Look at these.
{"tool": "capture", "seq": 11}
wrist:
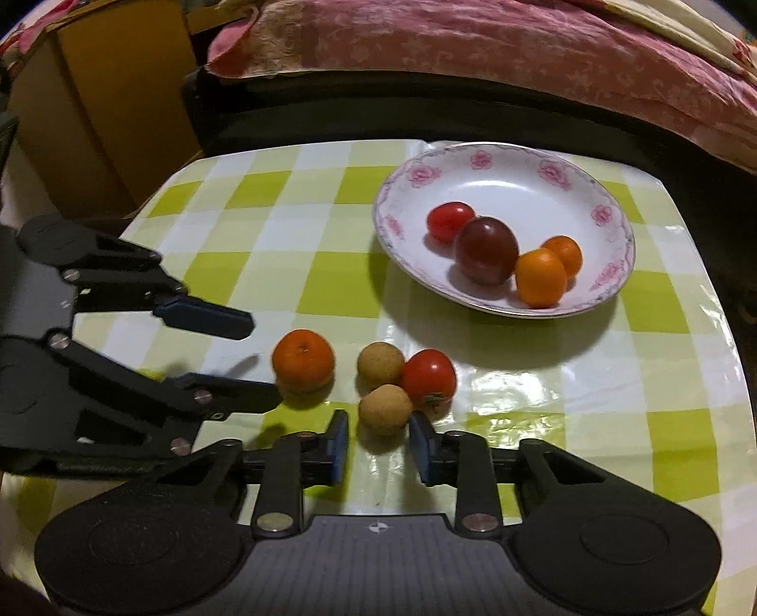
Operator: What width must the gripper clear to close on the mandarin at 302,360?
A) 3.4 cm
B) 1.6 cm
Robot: A) 3.4 cm
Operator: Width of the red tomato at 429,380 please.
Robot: 2.9 cm.
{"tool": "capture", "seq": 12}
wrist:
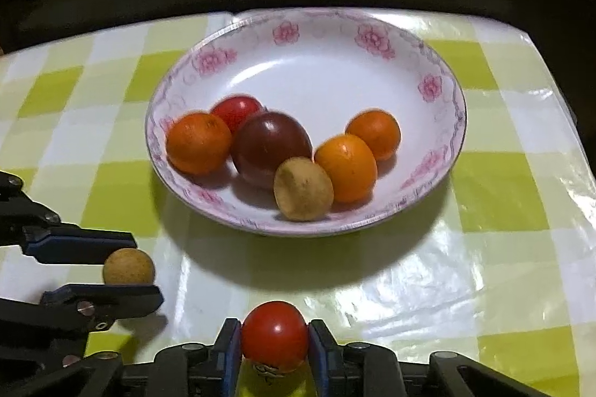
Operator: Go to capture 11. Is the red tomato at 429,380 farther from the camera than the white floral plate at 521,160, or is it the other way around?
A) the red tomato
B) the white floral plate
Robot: B) the white floral plate
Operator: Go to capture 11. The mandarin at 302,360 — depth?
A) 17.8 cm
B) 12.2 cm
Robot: A) 17.8 cm
